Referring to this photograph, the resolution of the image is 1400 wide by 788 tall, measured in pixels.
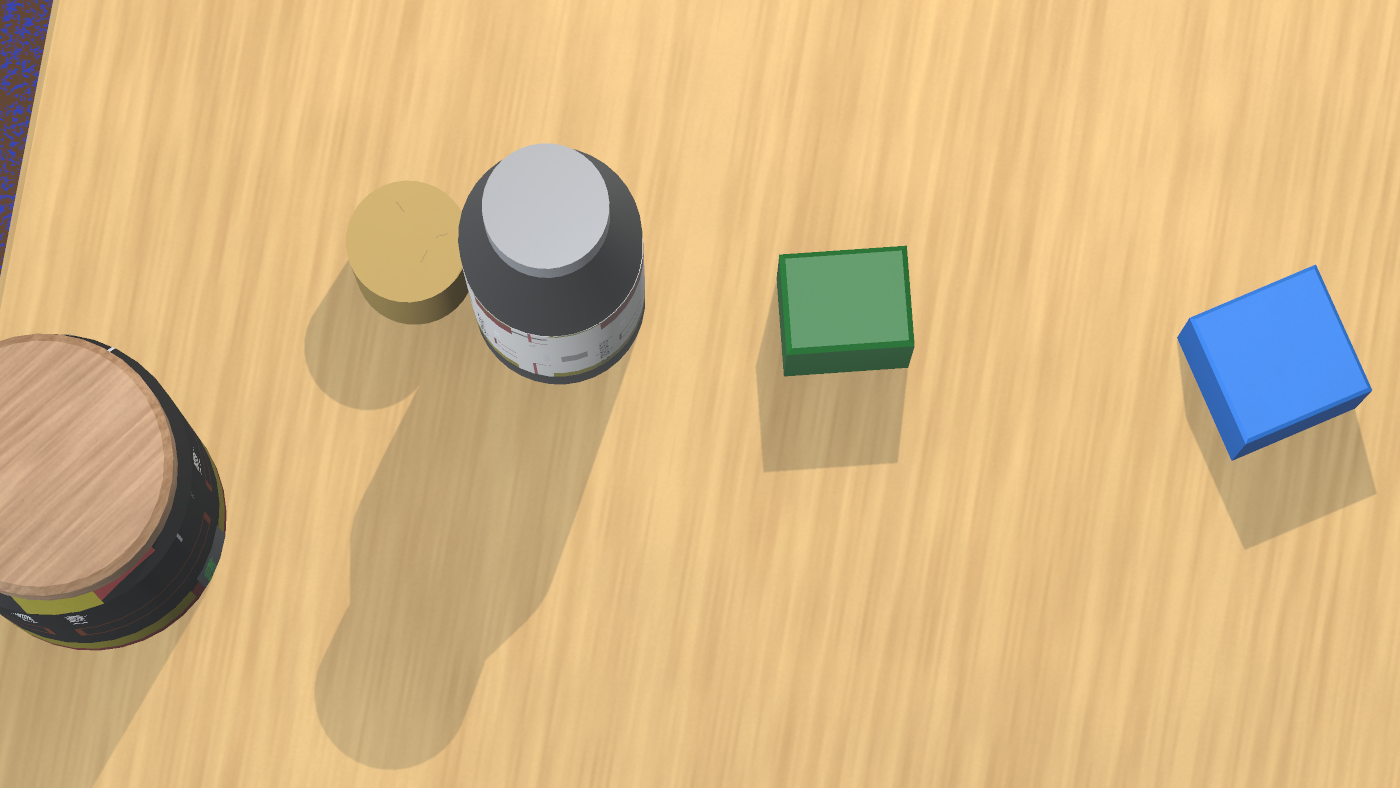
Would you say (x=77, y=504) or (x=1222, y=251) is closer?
(x=77, y=504)

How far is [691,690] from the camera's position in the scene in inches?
52.07

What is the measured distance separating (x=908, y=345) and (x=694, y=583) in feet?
0.288

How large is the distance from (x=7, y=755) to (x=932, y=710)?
240 millimetres

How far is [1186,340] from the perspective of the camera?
1322 millimetres

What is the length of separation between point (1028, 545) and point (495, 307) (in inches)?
6.83

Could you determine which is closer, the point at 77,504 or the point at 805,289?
the point at 77,504

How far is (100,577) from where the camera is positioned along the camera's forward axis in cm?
120.7

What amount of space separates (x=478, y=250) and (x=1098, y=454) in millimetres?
195

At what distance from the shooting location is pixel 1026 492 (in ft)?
4.364

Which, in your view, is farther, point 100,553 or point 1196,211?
point 1196,211

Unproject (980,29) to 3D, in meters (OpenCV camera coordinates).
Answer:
(0.074, -0.096, 1.348)

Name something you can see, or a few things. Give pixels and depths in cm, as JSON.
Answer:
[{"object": "cylinder", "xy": [407, 252], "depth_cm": 130.1}, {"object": "block", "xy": [1274, 362], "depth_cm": 129.9}]

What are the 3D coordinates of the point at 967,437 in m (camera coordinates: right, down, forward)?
(0.070, 0.011, 1.332)

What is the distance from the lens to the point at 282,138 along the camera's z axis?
1343mm

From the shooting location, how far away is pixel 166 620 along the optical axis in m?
1.307

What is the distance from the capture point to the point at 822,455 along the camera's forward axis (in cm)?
133.1

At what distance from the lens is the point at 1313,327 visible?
130.1cm
